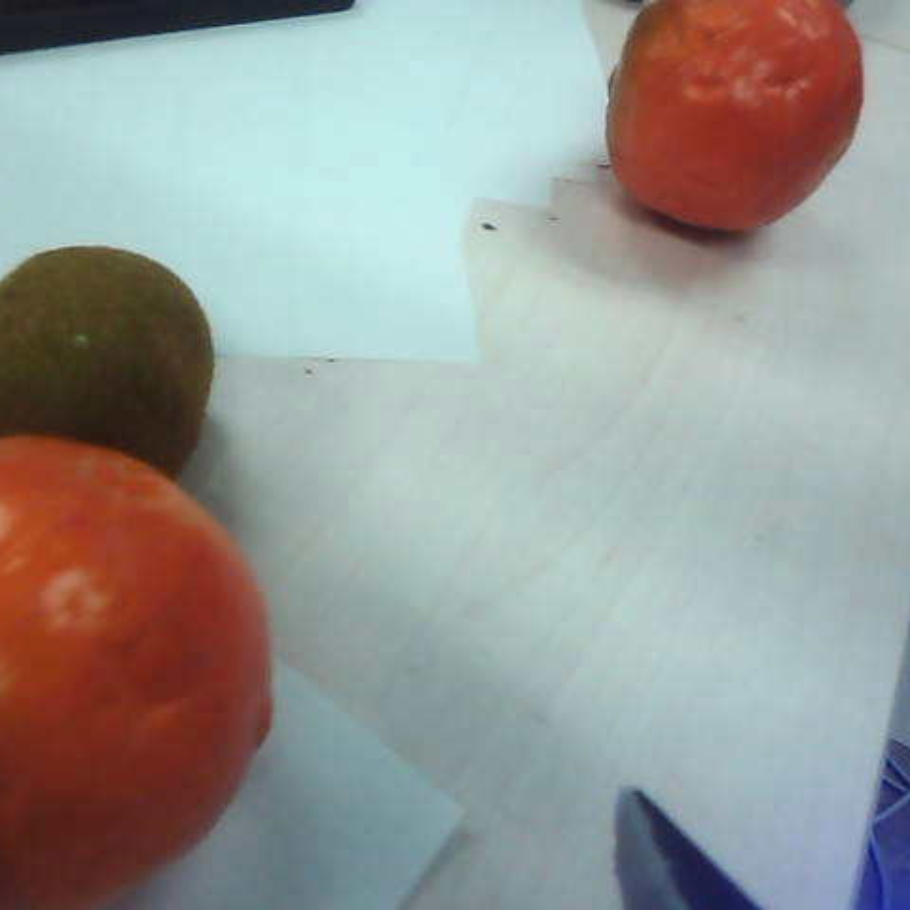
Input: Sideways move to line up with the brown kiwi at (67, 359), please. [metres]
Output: 0.051 m left
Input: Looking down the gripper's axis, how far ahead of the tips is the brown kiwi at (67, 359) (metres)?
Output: 0.096 m
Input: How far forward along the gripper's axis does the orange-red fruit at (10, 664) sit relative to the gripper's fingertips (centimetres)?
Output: 1.5 cm
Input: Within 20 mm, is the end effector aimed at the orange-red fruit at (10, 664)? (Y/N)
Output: N
